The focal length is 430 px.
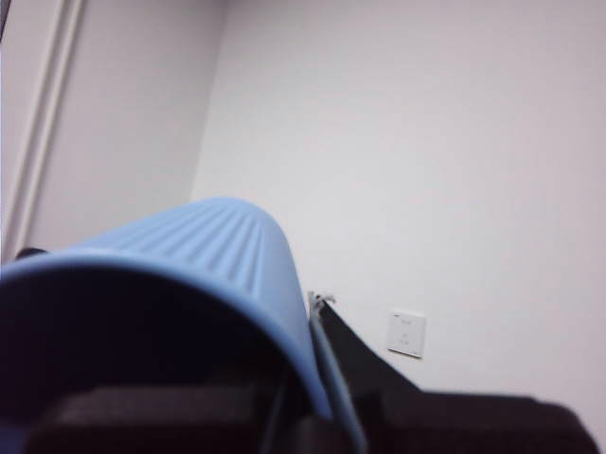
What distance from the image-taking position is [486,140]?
960 mm

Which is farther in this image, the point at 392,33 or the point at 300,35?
the point at 300,35

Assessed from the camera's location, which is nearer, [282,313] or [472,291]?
[282,313]

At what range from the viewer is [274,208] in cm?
124.5

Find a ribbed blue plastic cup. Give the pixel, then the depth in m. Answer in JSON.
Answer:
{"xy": [190, 246], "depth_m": 0.095}

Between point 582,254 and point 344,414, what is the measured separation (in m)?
0.872

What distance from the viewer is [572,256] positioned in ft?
2.639

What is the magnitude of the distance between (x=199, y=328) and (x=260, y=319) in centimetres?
10.5

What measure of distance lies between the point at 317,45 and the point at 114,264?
1298mm

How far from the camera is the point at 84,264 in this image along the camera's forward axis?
7.8 centimetres

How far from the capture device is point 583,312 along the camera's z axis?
77.2 centimetres

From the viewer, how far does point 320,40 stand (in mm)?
1256

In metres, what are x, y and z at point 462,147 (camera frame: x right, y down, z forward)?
(0.350, -0.181, 0.985)

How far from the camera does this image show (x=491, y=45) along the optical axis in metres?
0.994

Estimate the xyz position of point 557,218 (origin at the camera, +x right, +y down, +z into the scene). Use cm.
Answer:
(48.0, -1.5, 83.6)

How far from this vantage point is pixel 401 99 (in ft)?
3.575

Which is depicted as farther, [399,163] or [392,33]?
[392,33]

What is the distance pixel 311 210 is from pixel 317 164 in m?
0.132
